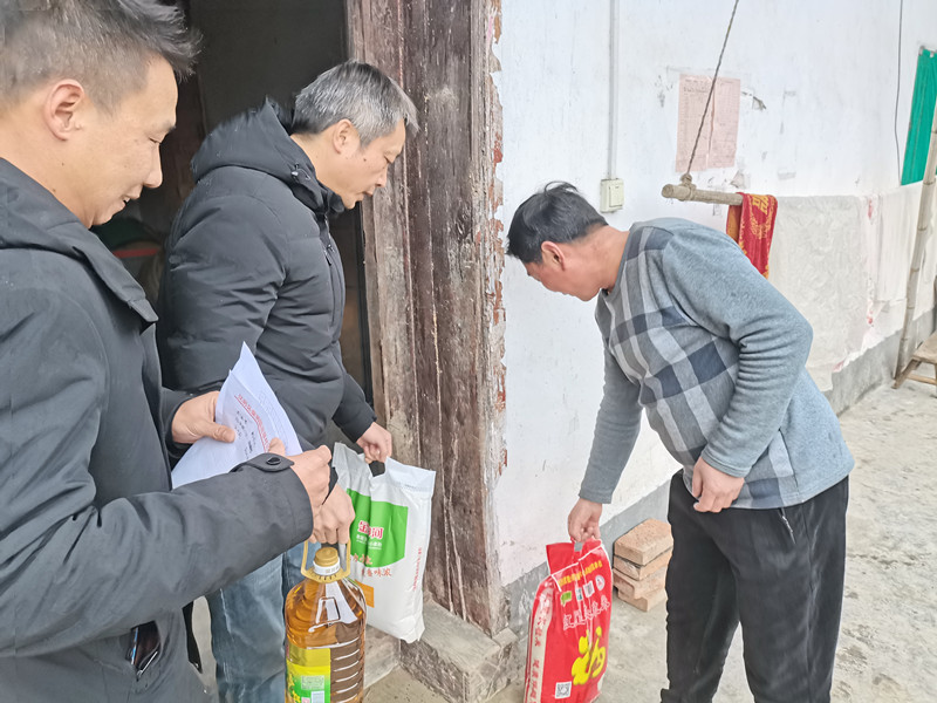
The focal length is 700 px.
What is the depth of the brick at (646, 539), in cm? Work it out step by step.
Edges: (614, 555), (667, 523)
True size ≈ 22.5 cm
Size in pixels = √((667 − 614)² + (555 − 523)²) = 62 px
Depth = focal length × true size ÷ size in pixels = 700 × 22.5 ÷ 62 = 254.0 cm
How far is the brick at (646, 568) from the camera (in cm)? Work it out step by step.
Edges: (612, 564), (669, 558)
True size ≈ 20.6 cm
Size in pixels = √((669 − 612)² + (564 − 558)²) = 57 px
Depth = focal length × true size ÷ size in pixels = 700 × 20.6 ÷ 57 = 253.0 cm
